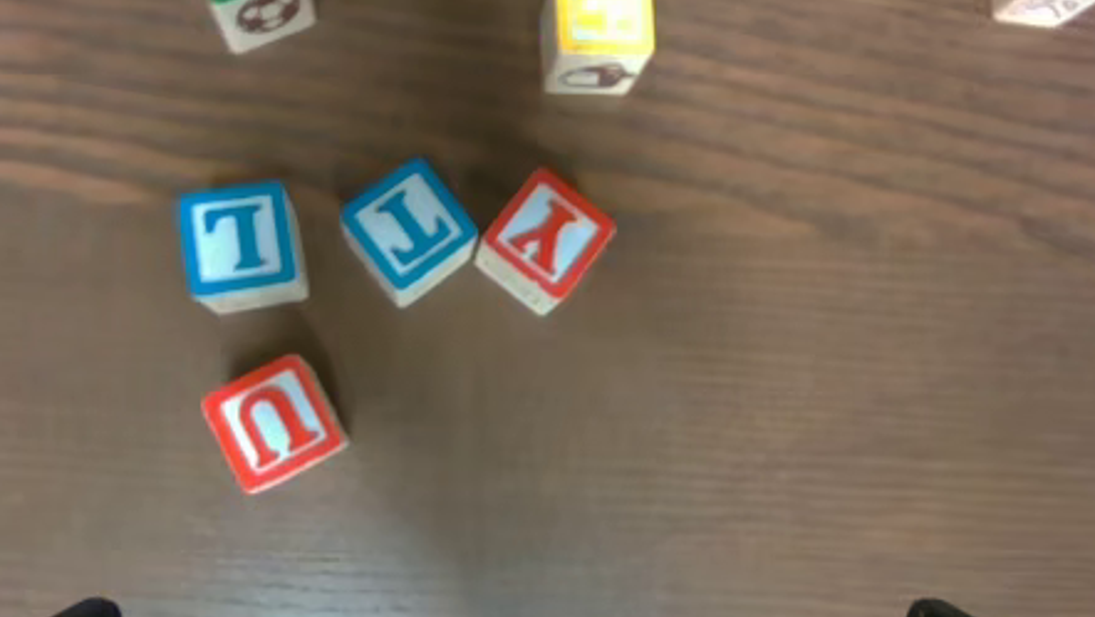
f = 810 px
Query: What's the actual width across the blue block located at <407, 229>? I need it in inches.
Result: 1.3
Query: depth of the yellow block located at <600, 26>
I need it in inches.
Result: 9.8
